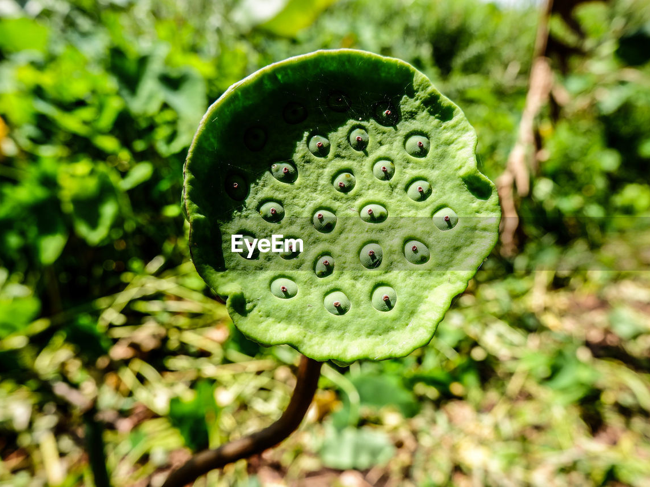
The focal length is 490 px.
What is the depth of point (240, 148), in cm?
16.0
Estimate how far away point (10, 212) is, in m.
0.42
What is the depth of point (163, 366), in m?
0.44
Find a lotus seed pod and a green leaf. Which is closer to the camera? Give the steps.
Lotus seed pod: pixel (317, 188), depth ~ 16.5 cm
Green leaf: pixel (355, 448), depth ~ 38.4 cm
Depths: 16.5 < 38.4
Closer: lotus seed pod
